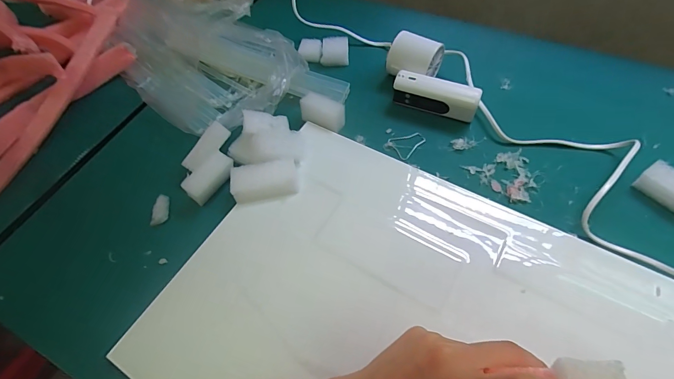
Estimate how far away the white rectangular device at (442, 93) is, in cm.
41.5
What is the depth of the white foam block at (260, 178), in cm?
36.6
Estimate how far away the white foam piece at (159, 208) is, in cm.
37.4
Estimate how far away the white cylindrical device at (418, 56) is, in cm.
43.4
